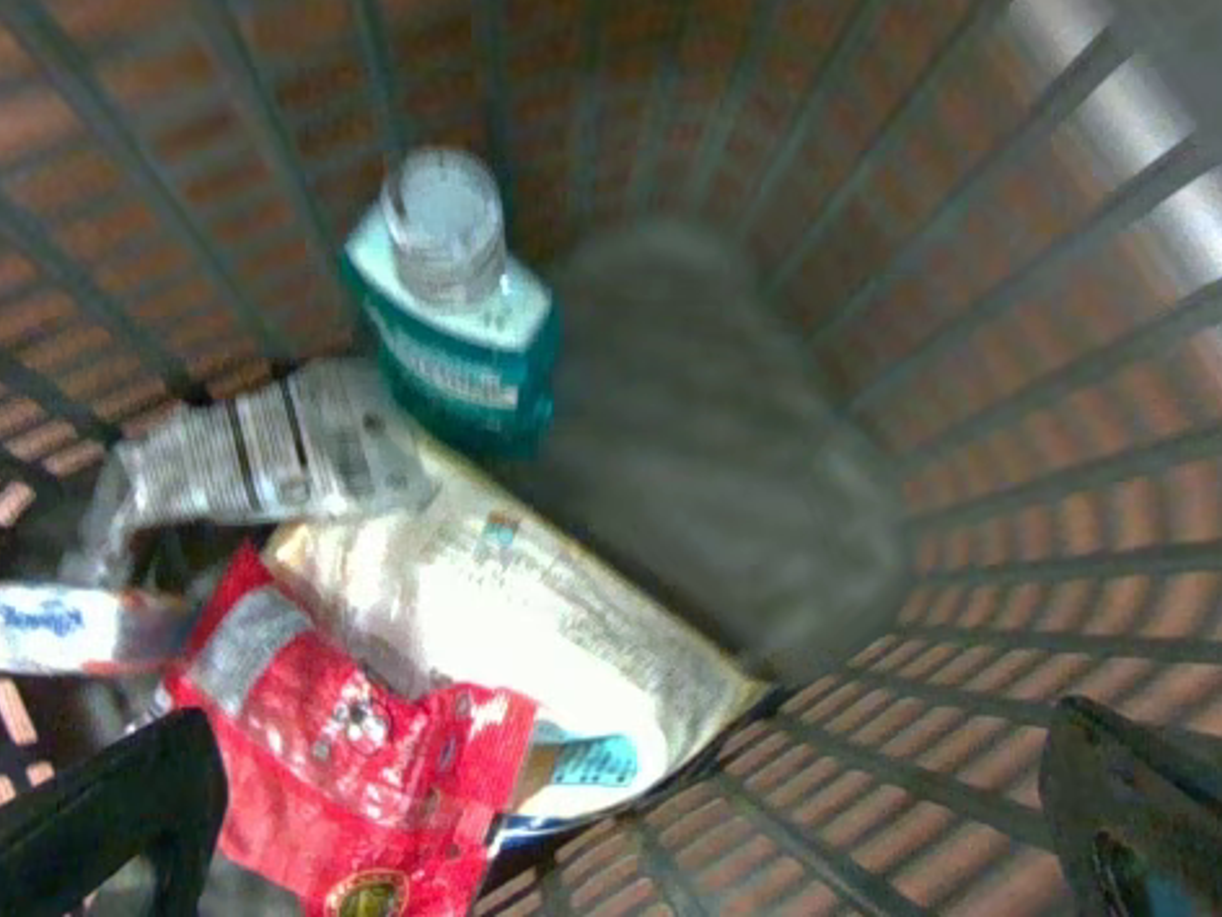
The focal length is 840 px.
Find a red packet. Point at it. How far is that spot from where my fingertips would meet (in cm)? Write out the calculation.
Where the fingertips would meet: pixel (631, 749), depth ≈ 9.5 cm
Red packet: pixel (368, 773), depth ≈ 27.3 cm
Forward = object depth − fingertip depth = 27.3 − 9.5 = 17.8 cm
Right of the fingertips ≈ -8.7 cm
Down from the fingertips ≈ 7.1 cm
Total distance = √(forward² + right² + down²) = √(17.8² + (-8.7)² + 7.1²) = 21.0 cm
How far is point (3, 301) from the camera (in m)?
0.244
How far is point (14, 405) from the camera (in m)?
0.286
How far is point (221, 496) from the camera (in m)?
0.322
